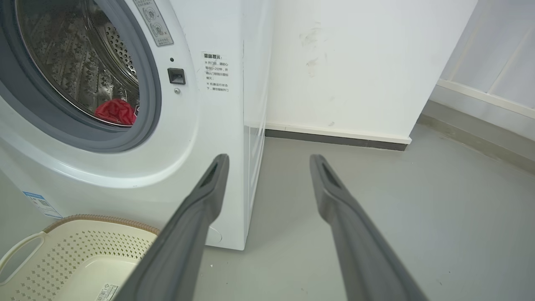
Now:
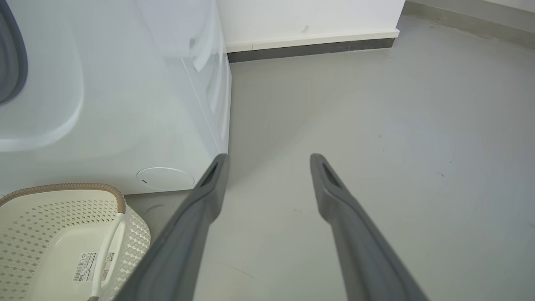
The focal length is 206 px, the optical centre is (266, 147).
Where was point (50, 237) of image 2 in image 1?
[82, 260]
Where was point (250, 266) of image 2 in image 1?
out of view
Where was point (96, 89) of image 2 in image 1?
[190, 164]
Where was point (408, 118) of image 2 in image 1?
[415, 219]
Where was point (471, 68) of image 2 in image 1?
[476, 182]
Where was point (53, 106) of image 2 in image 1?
[148, 163]
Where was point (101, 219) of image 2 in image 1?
[131, 255]
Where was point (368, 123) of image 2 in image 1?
[378, 217]
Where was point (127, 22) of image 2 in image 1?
[232, 137]
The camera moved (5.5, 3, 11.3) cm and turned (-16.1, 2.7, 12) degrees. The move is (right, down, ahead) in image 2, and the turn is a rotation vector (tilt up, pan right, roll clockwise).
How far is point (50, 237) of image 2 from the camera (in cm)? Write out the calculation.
Same point in image 1: (82, 260)
Lens distortion: too large to triangulate
Depth ≈ 45.1 cm
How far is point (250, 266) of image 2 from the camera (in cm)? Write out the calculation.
Same point in image 1: out of view, so can't triangulate
Depth ≈ 42.4 cm
